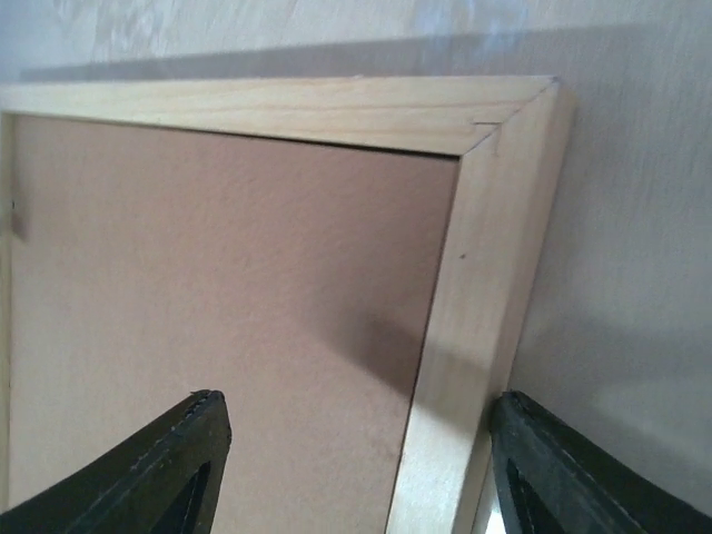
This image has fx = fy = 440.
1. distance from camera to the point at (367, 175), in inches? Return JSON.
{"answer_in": 4.5}
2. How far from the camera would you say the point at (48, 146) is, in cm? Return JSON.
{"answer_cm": 24.6}
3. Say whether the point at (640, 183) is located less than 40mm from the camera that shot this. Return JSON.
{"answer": false}
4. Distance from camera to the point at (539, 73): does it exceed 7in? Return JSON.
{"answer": false}
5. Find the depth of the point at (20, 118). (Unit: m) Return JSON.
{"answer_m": 0.270}
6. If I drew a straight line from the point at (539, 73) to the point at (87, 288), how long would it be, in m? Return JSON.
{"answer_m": 0.230}
